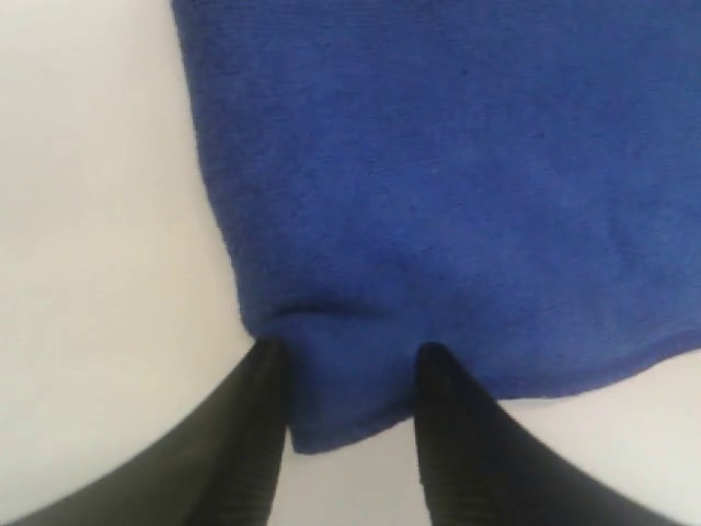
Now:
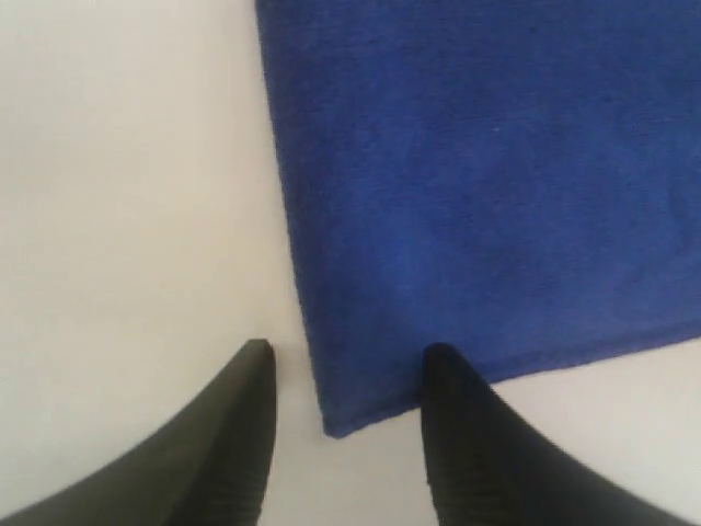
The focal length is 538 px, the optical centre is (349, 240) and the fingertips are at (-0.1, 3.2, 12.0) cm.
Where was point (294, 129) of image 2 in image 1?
[225, 183]
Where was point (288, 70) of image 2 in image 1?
[217, 122]
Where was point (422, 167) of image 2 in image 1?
[364, 209]
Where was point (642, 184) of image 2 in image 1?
[582, 214]
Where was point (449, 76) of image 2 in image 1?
[385, 120]
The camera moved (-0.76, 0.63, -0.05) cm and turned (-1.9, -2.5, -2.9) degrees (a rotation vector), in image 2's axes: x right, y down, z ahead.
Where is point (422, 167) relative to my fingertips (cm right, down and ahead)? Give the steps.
Match in image 1: (364, 209)
Lens distortion: small
Corrected for the turn = (364, 209) rotated by (1.9, 2.5, 2.9) degrees = (390, 192)
Disparity in x = 390 − 422 = -32 px
Pixels from centre = 390 − 349 = 41 px
Depth = (focal length × move right − pixels from centre × move ahead) ÷ disparity = (538 × (-0.76) − 41 × (-0.05)) ÷ (-32) = (-408.88 − (-2.05)) ÷ (-32) = -406.83 ÷ (-32) = 12.7 cm
Right of the camera = (x − centre x) × depth ÷ focal length = (422 − 349) × 12.7 ÷ 538 = 1.7 cm
Down from the camera = (y − centre y) × depth ÷ focal length = (167 − 240) × 12.7 ÷ 538 = -1.7 cm
From the fingertips = (right, down, depth) − fingertips = (1.7, -1.7, 12.7) − (-0.1, 3.2, 12.0) = (1.8, -4.9, 0.7) cm
Between the fingers? no
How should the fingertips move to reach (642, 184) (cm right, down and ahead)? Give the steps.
Match in image 1: (582, 214)
Lens distortion: small
Corrected for the turn = (582, 214) rotated by (1.9, 2.5, 2.9) degrees = (612, 208)
Disparity in x = 612 − 642 = -30 px
Pixels from centre = 612 − 349 = 263 px
Depth = (focal length × move right − pixels from centre × move ahead) ÷ disparity = (538 × (-0.76) − 263 × (-0.05)) ÷ (-30) = (-408.88 − (-13.15)) ÷ (-30) = -395.73 ÷ (-30) = 13.2 cm
Right of the camera = (x − centre x) × depth ÷ focal length = (642 − 349) × 13.2 ÷ 538 = 7.2 cm
Down from the camera = (y − centre y) × depth ÷ focal length = (184 − 240) × 13.2 ÷ 538 = -1.4 cm
From the fingertips = (right, down, depth) − fingertips = (7.2, -1.4, 13.2) − (-0.1, 3.2, 12.0) = (7.3, -4.6, 1.2) cm
Between the fingers? no
